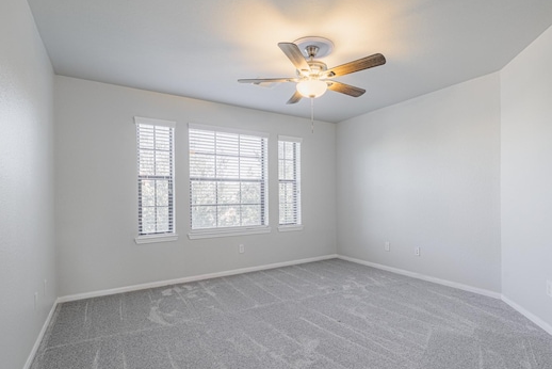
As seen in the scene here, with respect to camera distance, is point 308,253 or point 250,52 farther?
point 308,253

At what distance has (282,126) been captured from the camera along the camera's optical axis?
5352 millimetres

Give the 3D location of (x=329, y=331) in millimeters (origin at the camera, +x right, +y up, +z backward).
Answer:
(471, -1274, -2663)

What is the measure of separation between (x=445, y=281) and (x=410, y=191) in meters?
1.30

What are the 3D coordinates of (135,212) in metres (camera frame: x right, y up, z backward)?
(-1.77, -0.37, -4.14)

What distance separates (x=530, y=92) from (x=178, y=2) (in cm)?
317

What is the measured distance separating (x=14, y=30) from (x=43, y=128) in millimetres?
1151

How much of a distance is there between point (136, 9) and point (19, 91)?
98 cm

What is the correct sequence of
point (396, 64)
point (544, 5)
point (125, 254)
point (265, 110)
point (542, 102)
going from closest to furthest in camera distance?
point (544, 5) → point (542, 102) → point (396, 64) → point (125, 254) → point (265, 110)

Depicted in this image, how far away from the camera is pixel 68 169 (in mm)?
3809

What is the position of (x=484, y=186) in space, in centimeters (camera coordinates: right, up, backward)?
(247, -2, -358)

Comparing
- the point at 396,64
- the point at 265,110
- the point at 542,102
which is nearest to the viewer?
the point at 542,102

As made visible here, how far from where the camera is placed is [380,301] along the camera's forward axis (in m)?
3.37

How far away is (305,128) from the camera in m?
5.58

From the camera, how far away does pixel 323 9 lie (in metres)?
2.37

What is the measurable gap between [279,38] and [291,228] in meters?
3.23

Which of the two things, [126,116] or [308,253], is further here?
[308,253]

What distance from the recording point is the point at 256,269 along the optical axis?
194 inches

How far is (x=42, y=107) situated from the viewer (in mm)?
3041

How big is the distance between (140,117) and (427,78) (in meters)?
3.58

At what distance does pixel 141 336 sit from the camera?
2.69 meters

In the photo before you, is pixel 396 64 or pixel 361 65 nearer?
pixel 361 65

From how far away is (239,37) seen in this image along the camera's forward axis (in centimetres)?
283
